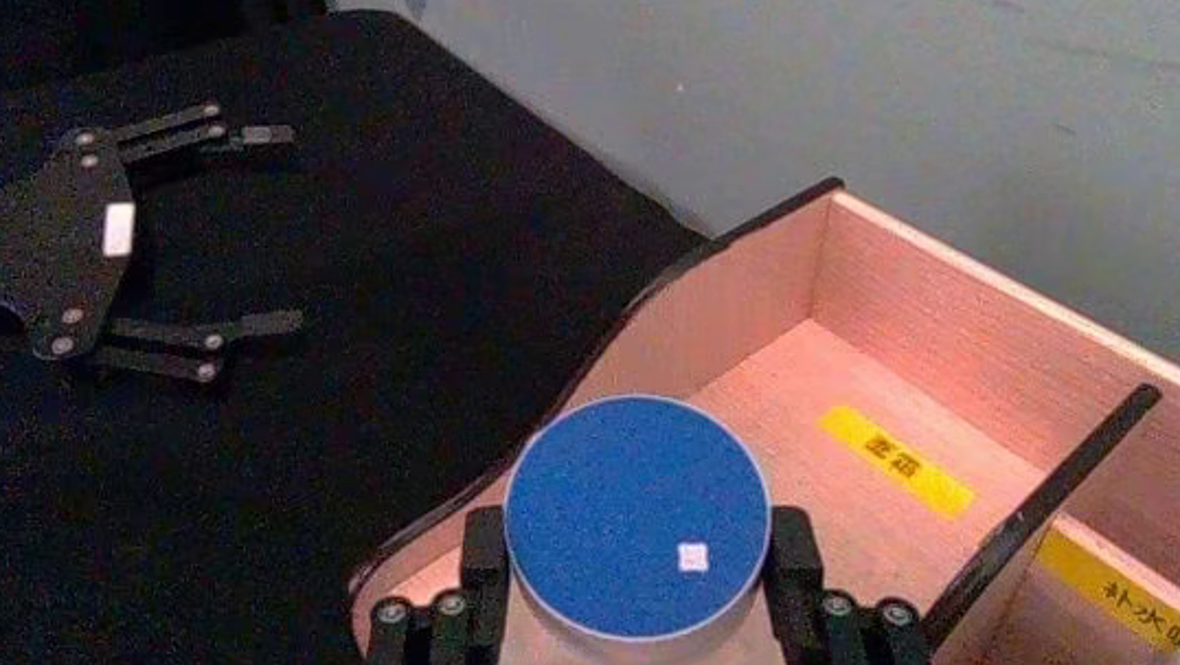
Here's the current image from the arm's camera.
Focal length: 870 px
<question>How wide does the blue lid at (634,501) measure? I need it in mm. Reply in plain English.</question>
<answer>Roughly 45 millimetres.</answer>
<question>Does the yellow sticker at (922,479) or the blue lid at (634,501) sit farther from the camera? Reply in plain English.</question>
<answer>The yellow sticker is deeper.</answer>
